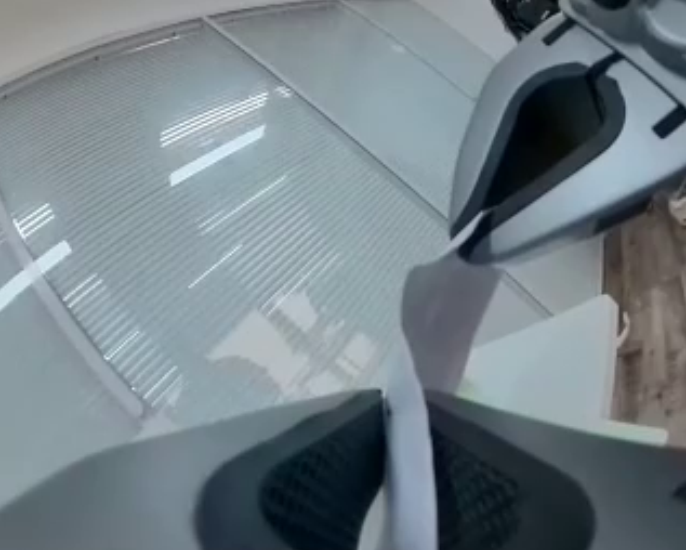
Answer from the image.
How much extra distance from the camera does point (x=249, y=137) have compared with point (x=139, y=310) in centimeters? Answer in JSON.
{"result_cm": 28.1}

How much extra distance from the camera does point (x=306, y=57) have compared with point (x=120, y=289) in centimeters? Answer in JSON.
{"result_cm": 54.5}

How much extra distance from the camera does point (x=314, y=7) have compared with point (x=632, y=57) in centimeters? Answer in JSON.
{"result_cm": 136.8}

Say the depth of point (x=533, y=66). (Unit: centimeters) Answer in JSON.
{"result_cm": 10.2}

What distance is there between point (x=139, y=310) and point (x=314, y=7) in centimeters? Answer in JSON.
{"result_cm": 172.9}

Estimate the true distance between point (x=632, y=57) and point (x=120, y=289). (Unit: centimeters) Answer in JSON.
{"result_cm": 83.4}

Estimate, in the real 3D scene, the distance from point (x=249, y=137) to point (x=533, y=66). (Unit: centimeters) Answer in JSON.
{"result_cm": 97.1}

